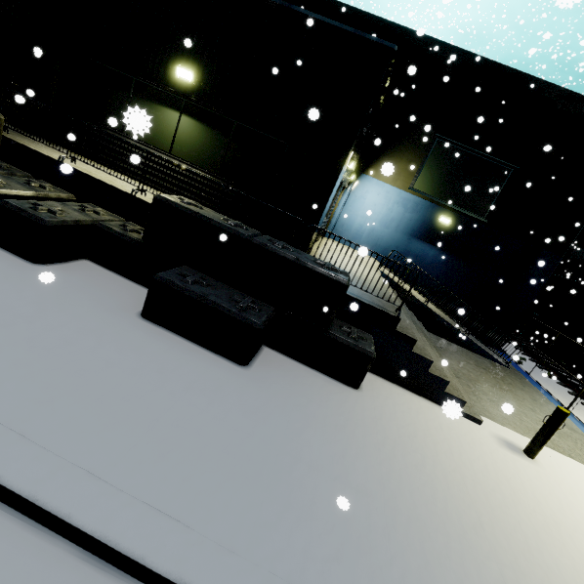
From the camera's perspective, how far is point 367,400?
5.70m

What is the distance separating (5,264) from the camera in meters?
5.09

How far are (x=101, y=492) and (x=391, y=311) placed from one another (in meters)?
5.62

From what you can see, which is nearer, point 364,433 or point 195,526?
point 195,526

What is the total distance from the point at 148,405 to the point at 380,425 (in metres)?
3.55

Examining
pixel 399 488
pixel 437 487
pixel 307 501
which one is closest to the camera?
pixel 307 501

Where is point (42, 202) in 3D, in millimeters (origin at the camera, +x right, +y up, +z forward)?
(-4686, 1688, 5910)

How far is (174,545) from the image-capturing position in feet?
8.21

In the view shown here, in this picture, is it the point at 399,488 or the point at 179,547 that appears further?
the point at 399,488

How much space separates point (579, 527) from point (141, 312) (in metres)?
7.71

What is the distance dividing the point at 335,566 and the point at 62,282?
550 centimetres

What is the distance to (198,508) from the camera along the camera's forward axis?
2.86 meters

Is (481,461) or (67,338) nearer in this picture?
(67,338)

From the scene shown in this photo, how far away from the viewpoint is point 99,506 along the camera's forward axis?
254cm

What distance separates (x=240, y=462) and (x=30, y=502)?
5.80 ft

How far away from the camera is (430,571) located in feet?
10.4

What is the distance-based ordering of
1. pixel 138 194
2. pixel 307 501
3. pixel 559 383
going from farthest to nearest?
1. pixel 559 383
2. pixel 138 194
3. pixel 307 501

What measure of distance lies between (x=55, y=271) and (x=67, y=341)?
2115 millimetres

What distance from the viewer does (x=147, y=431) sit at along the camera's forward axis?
3356 mm

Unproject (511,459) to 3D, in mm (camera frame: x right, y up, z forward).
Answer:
(4085, -3109, 5834)

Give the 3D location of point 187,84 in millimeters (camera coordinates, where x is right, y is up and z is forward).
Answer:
(-2620, 5247, 7795)

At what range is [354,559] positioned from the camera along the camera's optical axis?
9.87 feet

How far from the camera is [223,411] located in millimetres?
4035
